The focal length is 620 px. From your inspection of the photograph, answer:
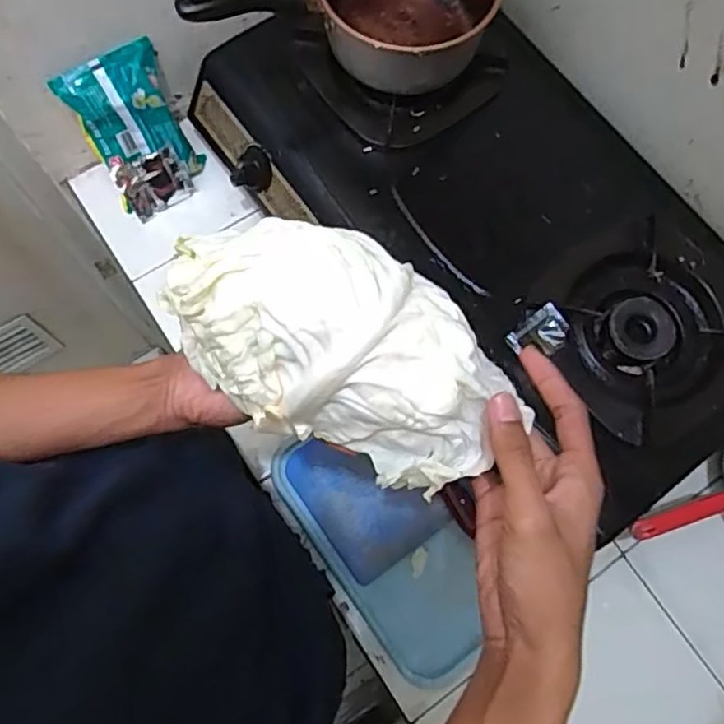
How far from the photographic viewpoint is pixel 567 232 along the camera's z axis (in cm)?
68.1

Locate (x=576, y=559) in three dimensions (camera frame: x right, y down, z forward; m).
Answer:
(0.111, 0.102, 0.323)

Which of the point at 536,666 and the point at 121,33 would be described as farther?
the point at 121,33

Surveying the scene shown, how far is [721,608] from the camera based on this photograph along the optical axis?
2.256 ft

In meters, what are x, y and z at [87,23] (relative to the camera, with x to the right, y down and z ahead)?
(-0.289, -0.357, 0.658)

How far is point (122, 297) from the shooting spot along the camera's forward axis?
1.126 m

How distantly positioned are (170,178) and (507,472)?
2.073 ft

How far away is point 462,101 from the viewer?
0.723 metres

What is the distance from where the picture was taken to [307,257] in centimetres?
34.4

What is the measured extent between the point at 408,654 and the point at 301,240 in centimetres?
49.6

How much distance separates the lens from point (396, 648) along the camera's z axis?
666 millimetres

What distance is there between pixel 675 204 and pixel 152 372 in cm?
58.5

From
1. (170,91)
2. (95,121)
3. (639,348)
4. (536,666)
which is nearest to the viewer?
(536,666)

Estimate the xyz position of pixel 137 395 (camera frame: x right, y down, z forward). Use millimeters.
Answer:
(-161, 24, 448)

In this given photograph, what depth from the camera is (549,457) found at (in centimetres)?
37.0

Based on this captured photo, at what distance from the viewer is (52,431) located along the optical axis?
427 millimetres

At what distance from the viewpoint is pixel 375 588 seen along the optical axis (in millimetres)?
673

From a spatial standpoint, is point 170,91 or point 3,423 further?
point 170,91

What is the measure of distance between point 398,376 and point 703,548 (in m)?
0.561

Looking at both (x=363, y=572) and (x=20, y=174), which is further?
(x=20, y=174)

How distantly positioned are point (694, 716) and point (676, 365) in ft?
1.267

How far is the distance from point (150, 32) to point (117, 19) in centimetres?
4.4

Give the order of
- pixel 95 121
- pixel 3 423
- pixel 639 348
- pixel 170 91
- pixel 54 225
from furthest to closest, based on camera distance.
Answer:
pixel 54 225
pixel 170 91
pixel 95 121
pixel 639 348
pixel 3 423
